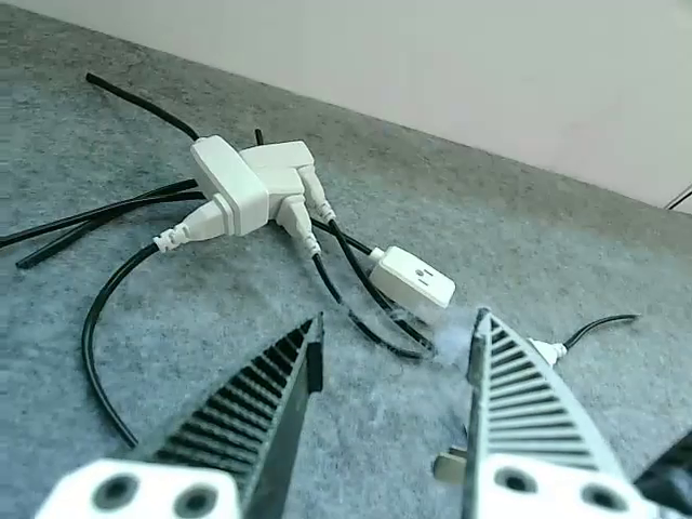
Filling the blank in 'the white multi-outlet tap is to the ___ of the white outlet socket', which word makes it true, right or left?
left
Reading the photo row by row from the bottom, which of the white multi-outlet tap or the white outlet socket would you reach first?
the white outlet socket
Printing this photo line by line beginning at the top, would the white outlet socket start printing later than the white multi-outlet tap?
yes
Pushing it away from the image centre, which direction does the white multi-outlet tap go: left or right?
left
